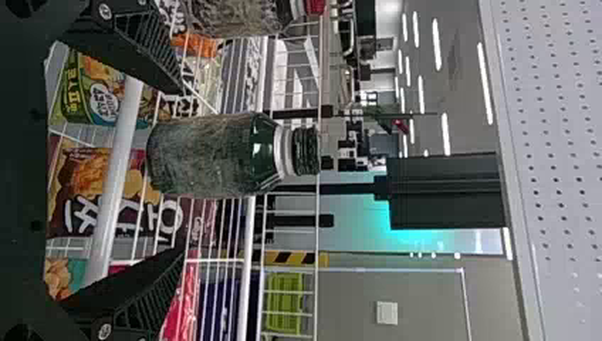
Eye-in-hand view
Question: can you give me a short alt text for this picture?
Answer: a sideways view from a black gripper facing a dark bottle and snack bags on a white wire rack in a bright indoor space.

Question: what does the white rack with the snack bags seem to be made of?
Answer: it looks like white-coated metal wire.

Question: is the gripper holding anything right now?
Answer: doesn't look like it, the jaws are open

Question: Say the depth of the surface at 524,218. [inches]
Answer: 14.8

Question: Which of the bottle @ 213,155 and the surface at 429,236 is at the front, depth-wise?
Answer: bottle @ 213,155

